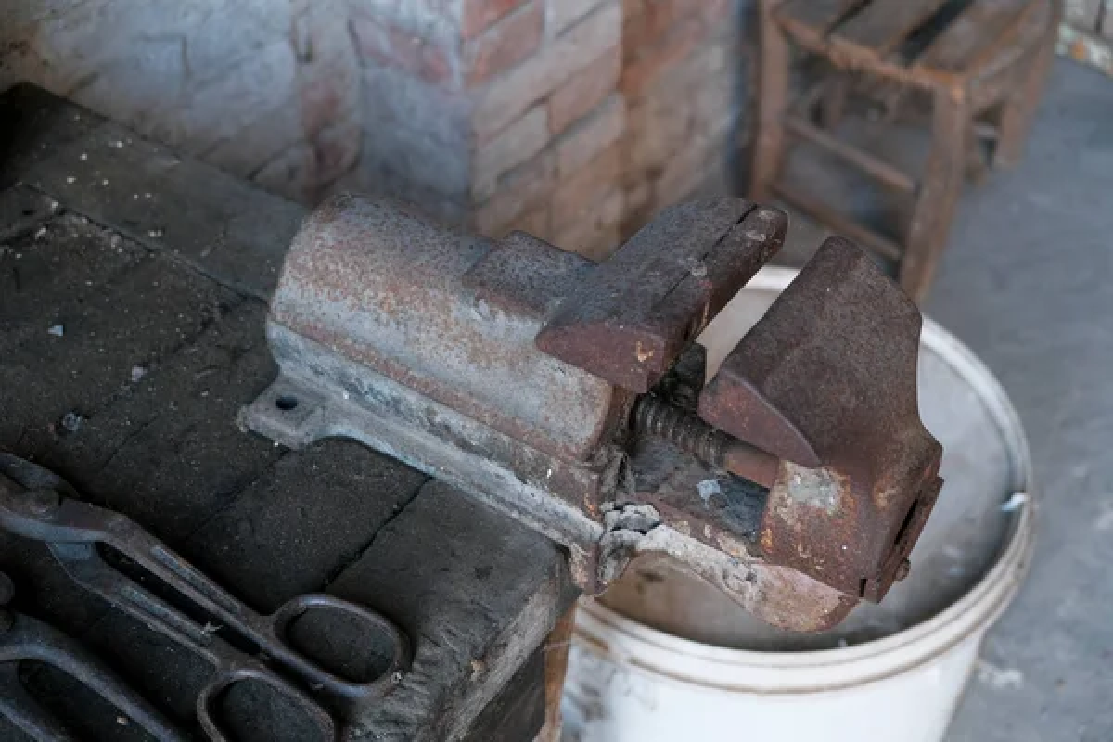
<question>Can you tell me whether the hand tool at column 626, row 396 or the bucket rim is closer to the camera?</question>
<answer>The hand tool is in front.</answer>
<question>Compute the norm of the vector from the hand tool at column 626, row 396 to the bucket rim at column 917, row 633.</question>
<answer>I'd say 32.1 cm.</answer>
